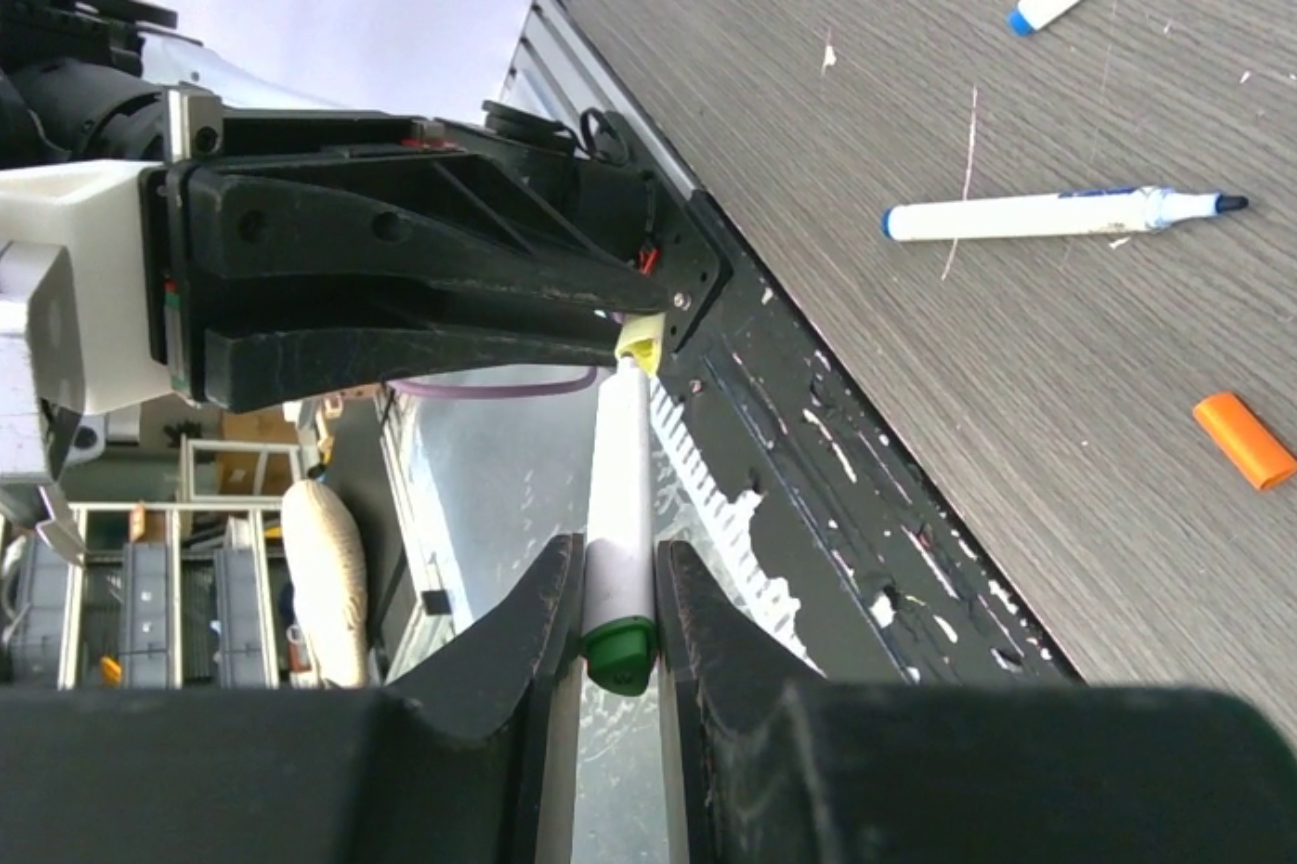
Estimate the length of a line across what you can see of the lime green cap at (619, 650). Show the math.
Actual size ≈ 1.1 cm
Endpoints: (619, 619), (619, 693)
Size in pixels = 693 − 619 = 74 px
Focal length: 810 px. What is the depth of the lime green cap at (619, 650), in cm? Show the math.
Depth = focal length × actual size / size in pixels = 810 × 1.1 / 74 = 12.0 cm
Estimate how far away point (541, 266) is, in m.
0.219
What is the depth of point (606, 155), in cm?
55.9
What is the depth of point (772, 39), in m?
0.441
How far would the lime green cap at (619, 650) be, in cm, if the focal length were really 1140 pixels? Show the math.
Depth = focal length × actual size / size in pixels = 1140 × 1.1 / 74 = 16.9 cm
